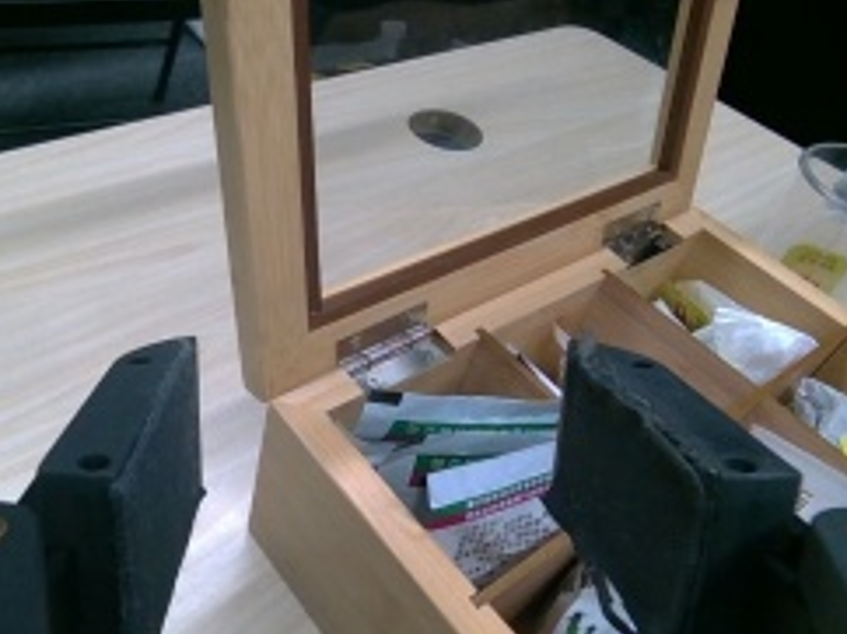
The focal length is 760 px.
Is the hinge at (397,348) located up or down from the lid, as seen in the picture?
down
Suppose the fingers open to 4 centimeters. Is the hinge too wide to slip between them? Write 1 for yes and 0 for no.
0
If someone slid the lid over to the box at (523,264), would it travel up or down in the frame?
down
